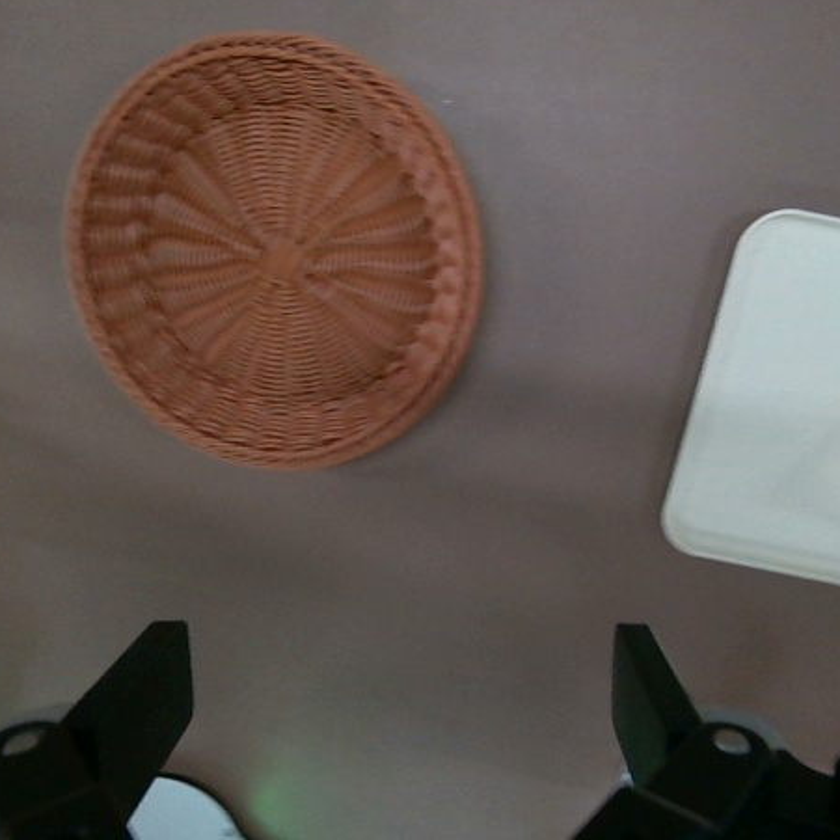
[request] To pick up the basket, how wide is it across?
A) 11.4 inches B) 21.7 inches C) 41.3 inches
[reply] A)
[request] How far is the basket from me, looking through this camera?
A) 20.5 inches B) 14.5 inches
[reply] A)
